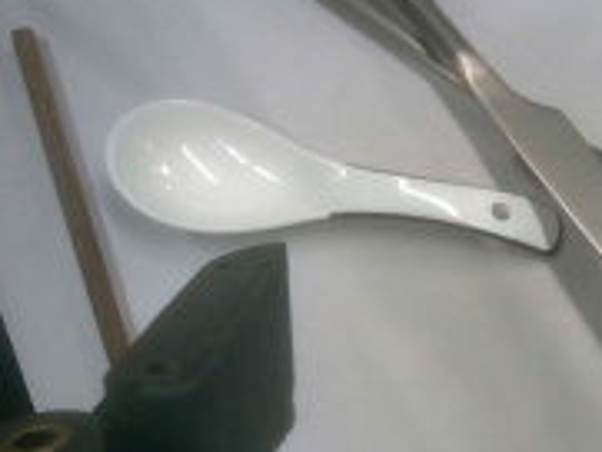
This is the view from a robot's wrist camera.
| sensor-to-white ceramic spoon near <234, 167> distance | 0.225 metres. |
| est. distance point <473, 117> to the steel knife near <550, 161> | 0.038 metres. |
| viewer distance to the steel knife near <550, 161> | 0.208 metres. |
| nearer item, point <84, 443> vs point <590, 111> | Point <84, 443>. |
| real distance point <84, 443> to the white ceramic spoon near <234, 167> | 0.161 metres. |
